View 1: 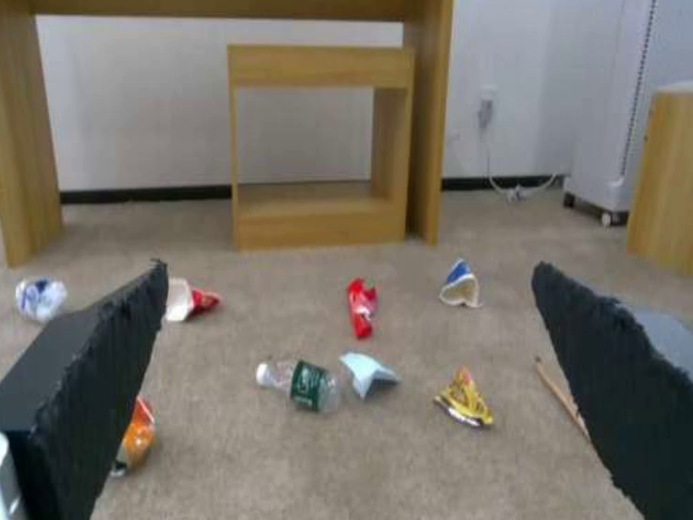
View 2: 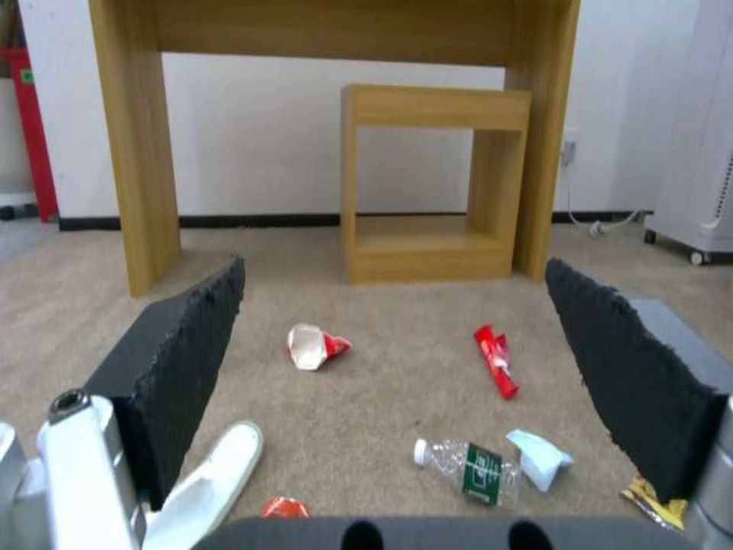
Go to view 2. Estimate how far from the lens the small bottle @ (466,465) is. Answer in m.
About 0.57 m

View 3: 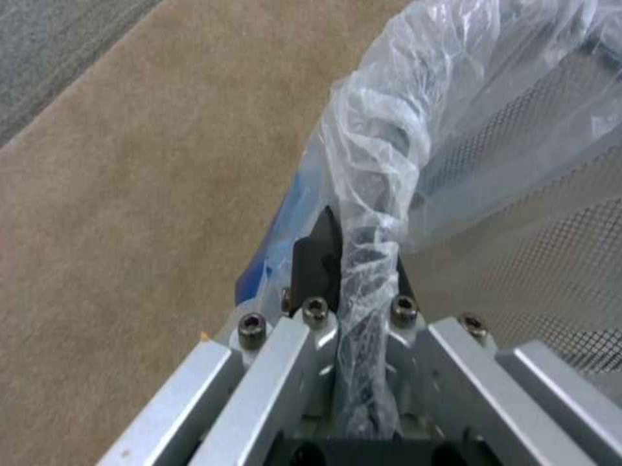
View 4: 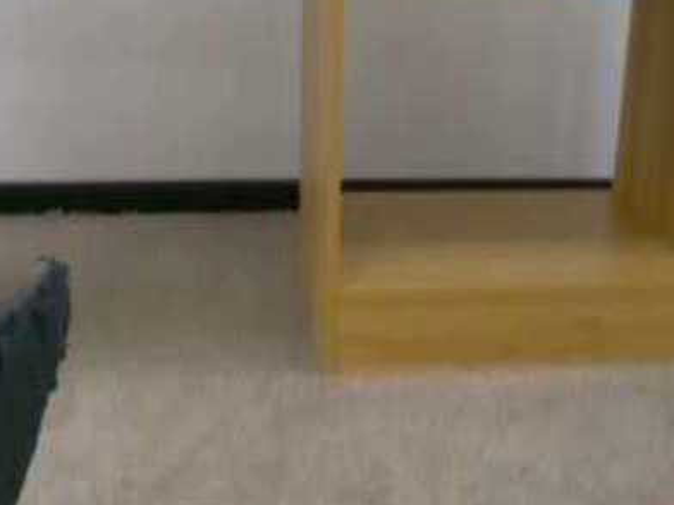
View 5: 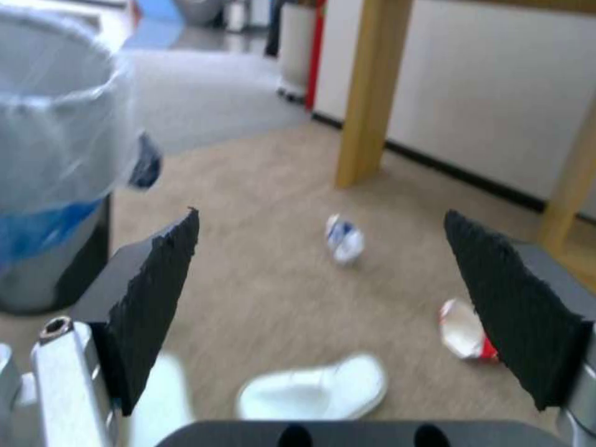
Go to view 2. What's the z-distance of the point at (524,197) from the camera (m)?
About 1.34 m

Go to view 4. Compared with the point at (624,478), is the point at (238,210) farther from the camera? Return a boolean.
True

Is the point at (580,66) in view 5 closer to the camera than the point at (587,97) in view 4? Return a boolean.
True

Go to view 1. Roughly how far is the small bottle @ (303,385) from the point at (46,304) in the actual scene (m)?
About 0.68 m

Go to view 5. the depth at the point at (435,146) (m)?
About 1.53 m

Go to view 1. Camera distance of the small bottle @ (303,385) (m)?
About 0.77 m

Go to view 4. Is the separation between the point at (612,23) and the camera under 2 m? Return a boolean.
True

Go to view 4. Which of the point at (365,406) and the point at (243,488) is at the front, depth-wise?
The point at (243,488)

